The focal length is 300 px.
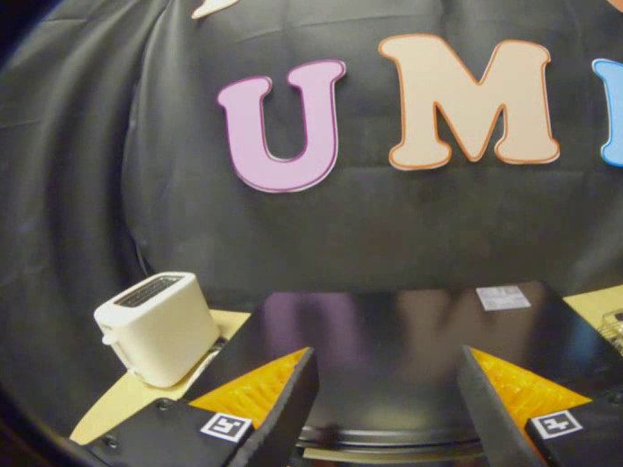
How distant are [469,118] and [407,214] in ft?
0.812

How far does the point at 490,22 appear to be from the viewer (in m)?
0.369

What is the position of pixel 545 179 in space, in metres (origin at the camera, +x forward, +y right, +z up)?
(0.443, 0.456, 0.129)

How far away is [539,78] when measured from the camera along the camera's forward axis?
378 millimetres

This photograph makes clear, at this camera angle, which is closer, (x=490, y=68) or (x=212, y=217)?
(x=490, y=68)

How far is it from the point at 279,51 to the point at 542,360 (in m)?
0.708

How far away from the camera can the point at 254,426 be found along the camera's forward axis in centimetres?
7.5

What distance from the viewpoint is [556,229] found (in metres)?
0.464

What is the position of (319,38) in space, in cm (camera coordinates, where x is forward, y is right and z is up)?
(48.6, -1.9, 45.7)

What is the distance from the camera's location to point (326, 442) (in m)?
0.129

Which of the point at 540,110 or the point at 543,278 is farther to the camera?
the point at 543,278

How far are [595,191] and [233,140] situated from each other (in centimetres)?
80.4

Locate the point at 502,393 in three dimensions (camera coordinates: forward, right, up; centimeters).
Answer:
(7.8, 6.6, -7.1)

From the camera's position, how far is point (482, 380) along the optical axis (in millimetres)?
88

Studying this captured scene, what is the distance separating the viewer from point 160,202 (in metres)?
0.707

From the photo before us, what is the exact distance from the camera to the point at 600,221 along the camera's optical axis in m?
0.422

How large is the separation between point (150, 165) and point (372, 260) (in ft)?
2.083

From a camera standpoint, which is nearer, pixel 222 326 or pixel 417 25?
pixel 417 25

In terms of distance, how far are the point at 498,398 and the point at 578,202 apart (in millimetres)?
624

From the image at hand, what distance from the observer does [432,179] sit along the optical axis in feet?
1.689

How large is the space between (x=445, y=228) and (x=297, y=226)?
30.4 centimetres
